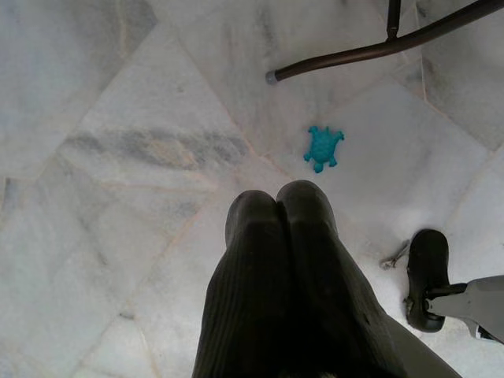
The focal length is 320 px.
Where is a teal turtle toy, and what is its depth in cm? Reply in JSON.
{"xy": [323, 146], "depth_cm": 63.1}
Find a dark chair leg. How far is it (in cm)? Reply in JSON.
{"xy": [378, 51], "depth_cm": 50.1}
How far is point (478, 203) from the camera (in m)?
0.625
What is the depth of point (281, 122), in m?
0.652
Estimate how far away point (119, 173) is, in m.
0.673
